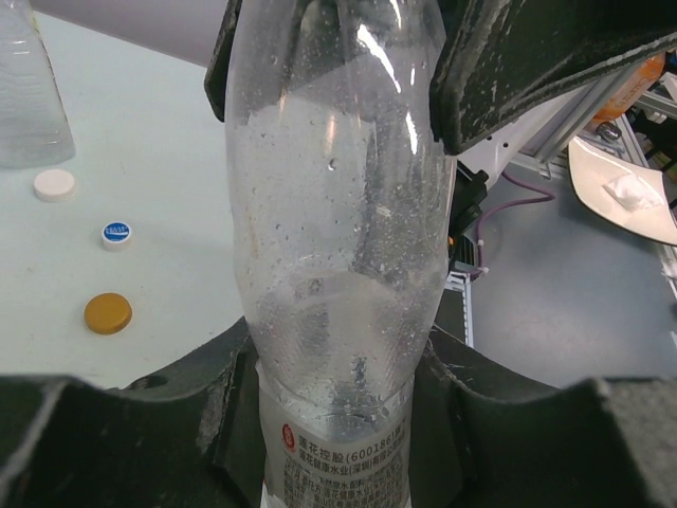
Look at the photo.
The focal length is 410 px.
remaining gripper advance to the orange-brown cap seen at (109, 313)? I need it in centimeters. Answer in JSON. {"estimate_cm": 12.8}
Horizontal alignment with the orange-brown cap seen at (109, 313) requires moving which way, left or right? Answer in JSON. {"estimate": "left"}
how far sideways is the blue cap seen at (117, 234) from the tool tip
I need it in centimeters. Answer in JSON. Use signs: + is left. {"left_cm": 23.6}
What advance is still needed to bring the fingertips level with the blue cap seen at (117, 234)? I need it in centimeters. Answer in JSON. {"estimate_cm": 21.7}
